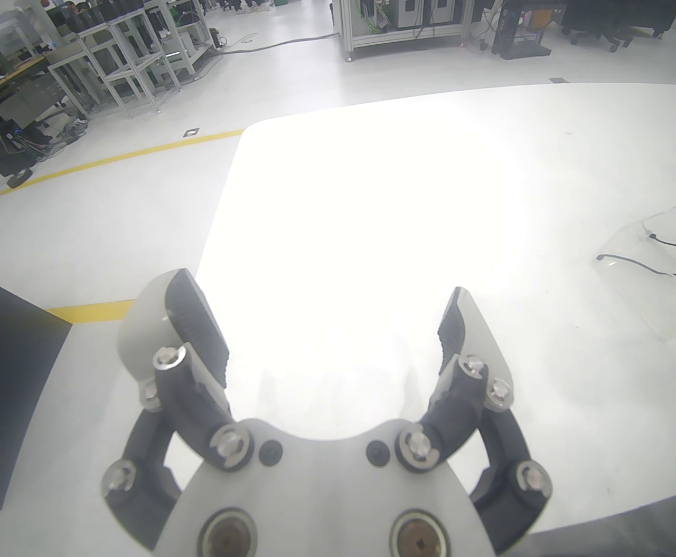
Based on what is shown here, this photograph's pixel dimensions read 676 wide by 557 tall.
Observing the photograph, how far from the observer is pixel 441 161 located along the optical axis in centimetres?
34.9

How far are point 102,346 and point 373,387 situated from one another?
54.59 inches

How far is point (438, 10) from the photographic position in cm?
220.3

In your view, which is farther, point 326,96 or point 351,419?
point 326,96

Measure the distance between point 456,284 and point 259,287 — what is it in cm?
20.0

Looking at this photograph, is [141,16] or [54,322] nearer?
[54,322]

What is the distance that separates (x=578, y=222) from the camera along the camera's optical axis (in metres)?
0.259

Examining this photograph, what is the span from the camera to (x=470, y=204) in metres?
0.296

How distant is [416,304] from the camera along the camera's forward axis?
0.773 feet

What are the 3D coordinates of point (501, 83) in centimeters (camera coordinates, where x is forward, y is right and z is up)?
(186.8, 137.3, 154.2)

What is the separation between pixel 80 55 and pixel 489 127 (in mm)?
3761

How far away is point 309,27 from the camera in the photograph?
11.799ft

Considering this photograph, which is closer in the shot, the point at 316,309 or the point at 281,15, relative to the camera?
the point at 316,309

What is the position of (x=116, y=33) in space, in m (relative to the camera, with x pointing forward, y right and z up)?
(1.897, -1.813, 2.099)

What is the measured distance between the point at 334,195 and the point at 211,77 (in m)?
3.685

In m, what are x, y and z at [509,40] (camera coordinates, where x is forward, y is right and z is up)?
(2.029, 1.613, 2.119)

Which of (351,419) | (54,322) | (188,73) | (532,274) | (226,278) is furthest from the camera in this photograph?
(188,73)

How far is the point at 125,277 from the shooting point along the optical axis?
127.8cm

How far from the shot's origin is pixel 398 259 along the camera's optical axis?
0.267 metres

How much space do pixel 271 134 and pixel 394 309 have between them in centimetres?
40.1

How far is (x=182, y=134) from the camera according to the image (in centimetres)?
210.2

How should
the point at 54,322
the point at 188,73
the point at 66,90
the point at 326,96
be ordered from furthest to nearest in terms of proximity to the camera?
the point at 188,73 → the point at 66,90 → the point at 326,96 → the point at 54,322

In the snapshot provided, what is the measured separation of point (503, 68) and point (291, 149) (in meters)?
2.757
